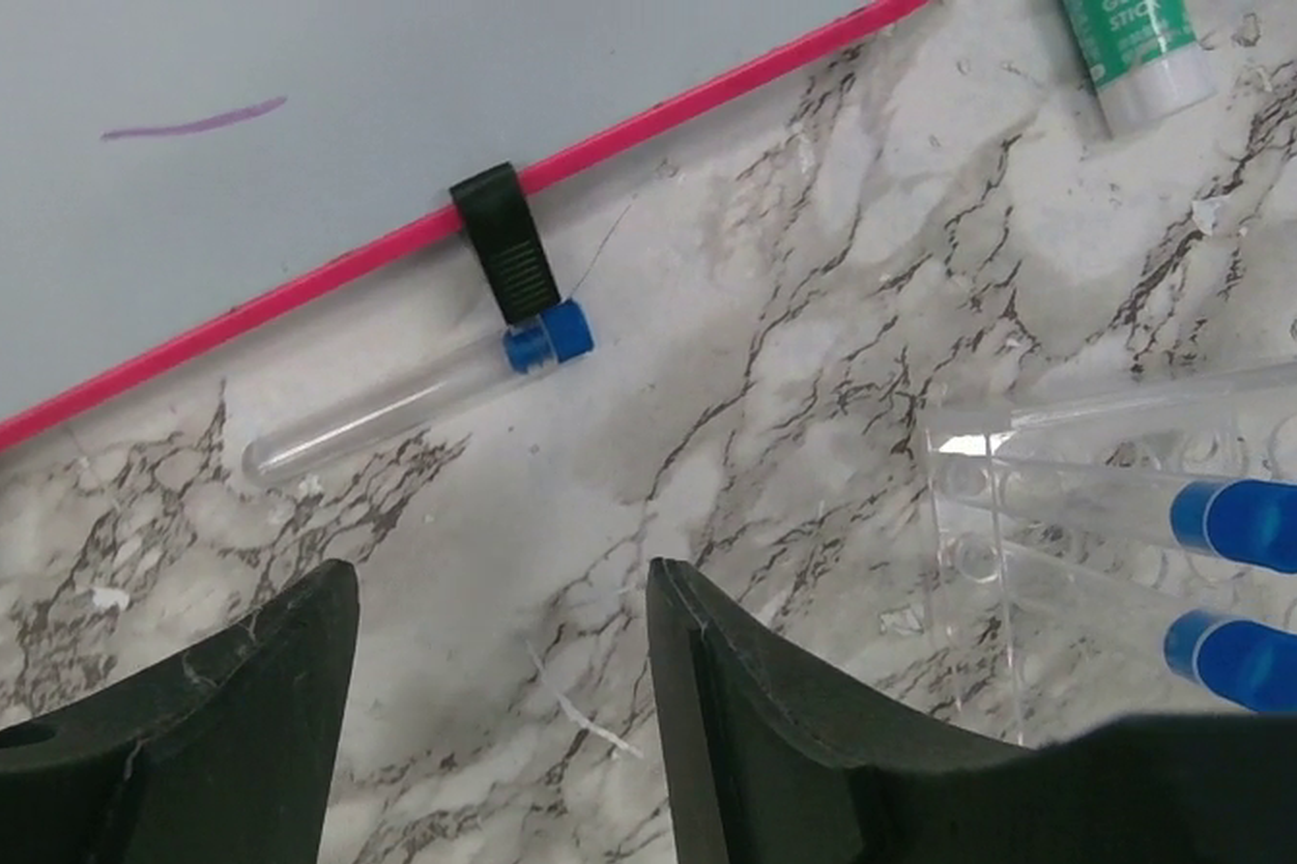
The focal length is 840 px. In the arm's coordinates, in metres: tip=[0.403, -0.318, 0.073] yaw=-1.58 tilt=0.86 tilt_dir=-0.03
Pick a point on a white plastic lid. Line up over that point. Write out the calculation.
White plastic lid: pixel (1168, 86)
Spot straight below the gripper: (509, 550)
Error right in the image ~ 0.145 m
Error up in the image ~ 0.102 m
Image right, in the arm's axes = (cos(yaw), sin(yaw)) = (cos(-1.58), sin(-1.58)) = (-0.009, -1.000)
Image up, in the arm's axes = (-sin(yaw), cos(yaw)) = (1.000, -0.009)
Move = error right * image right + error up * image up = 0.145 * (-0.009, -1.000) + 0.102 * (1.000, -0.009) = (0.101, -0.146) m
Goal = tip + move = (0.403, -0.318) + (0.101, -0.146) = (0.504, -0.464) m
Length of the move = sqrt(0.101**2 + (-0.146)**2) = 0.178 m
Lined up to begin with (within 0.02 m)? 0.178 >= 0.02, so no
